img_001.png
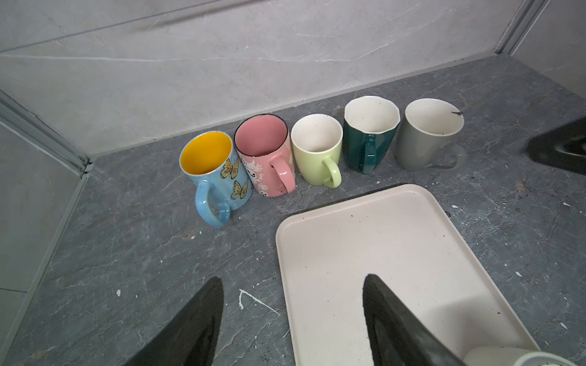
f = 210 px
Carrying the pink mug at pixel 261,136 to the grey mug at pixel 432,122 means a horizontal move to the right in the frame.
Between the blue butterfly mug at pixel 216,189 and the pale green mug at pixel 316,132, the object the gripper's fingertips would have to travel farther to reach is the pale green mug.
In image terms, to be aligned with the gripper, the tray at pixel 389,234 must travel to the left.
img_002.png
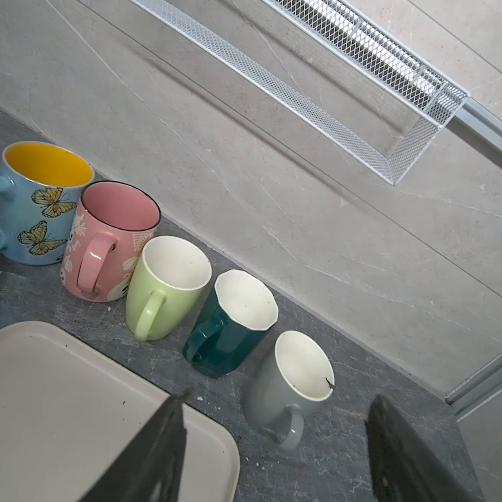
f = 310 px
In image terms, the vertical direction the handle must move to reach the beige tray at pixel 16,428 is down.
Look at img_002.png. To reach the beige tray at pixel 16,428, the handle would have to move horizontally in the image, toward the left.
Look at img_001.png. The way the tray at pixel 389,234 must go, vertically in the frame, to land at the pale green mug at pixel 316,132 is up.
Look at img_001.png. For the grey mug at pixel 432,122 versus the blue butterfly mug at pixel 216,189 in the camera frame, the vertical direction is up.
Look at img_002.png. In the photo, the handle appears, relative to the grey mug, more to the left.
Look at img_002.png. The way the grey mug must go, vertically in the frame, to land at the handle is up.
